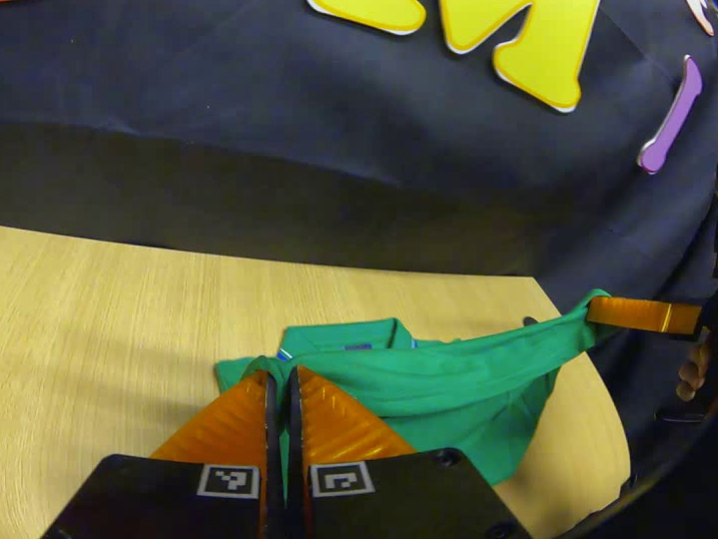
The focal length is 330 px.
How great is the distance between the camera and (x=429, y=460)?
0.232 feet

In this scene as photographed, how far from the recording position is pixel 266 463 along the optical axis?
0.073 metres

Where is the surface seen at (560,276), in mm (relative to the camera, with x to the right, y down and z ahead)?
(430, 24, 583)

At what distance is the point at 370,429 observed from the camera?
0.097 metres

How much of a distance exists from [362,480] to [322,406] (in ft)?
0.171

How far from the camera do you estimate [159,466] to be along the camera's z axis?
56 mm

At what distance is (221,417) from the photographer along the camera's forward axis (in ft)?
0.312

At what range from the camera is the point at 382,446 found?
87 mm

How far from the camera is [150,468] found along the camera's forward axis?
0.054m

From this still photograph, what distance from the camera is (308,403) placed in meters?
0.115

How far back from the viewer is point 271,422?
0.315 ft

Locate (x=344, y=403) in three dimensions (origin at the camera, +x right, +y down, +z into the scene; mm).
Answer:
(-3, 59, 116)

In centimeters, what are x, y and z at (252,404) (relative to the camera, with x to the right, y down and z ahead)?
(-3.7, 5.9, 10.7)
